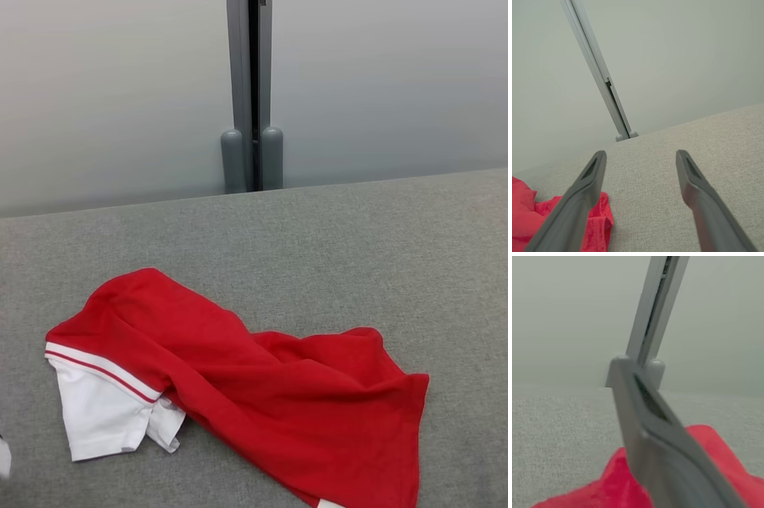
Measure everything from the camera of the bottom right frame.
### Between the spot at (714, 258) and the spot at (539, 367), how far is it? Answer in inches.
14.7 inches

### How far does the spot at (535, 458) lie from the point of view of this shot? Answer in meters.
0.313 meters

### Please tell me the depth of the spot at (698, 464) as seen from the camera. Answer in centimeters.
7.8 centimeters

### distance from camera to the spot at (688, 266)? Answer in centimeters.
71.8 centimeters

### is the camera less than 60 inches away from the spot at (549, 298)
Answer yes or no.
yes

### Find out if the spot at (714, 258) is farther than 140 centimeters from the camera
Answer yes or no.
no

